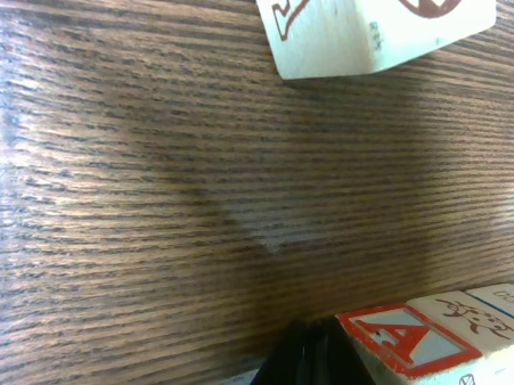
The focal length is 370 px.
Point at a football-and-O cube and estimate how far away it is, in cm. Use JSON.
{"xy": [336, 38], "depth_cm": 5.5}
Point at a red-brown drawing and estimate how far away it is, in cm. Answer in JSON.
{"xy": [480, 319], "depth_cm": 11.0}
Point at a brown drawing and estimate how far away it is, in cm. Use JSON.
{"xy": [285, 17], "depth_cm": 6.4}
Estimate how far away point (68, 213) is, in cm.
6.3
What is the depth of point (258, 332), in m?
0.091
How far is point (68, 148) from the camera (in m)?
0.061
